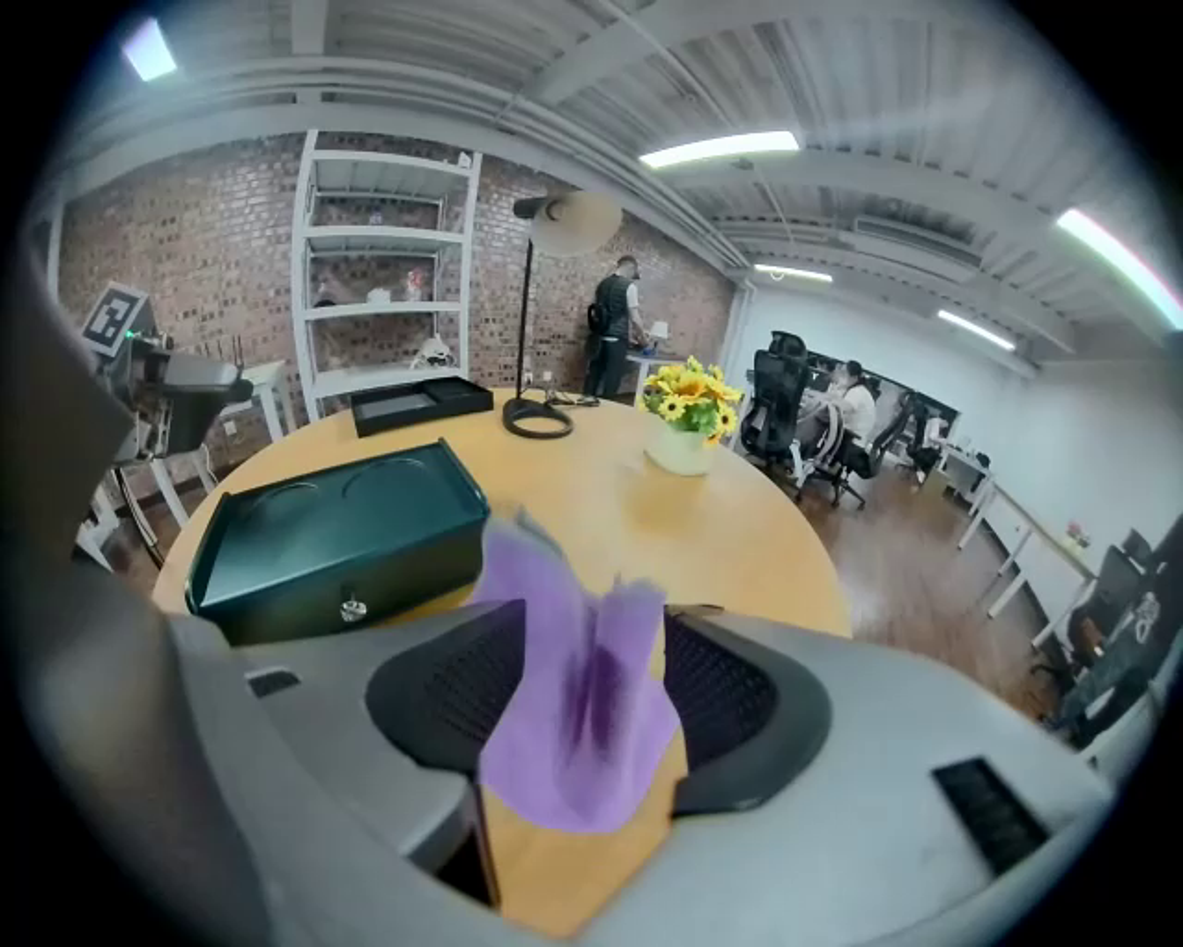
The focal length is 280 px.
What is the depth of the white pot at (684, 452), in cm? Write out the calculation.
Real size ≈ 11.3 cm
Edges: (649, 439), (710, 461)
Size in the image = sqrt((710 - 649)^2 + (461 - 439)^2) = 65 px
Depth = focal length * real size / size in the image = 280 * 11.3 / 65 = 48.7 cm
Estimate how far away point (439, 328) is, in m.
2.087
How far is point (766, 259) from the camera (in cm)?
359.9
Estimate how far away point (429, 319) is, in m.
1.979
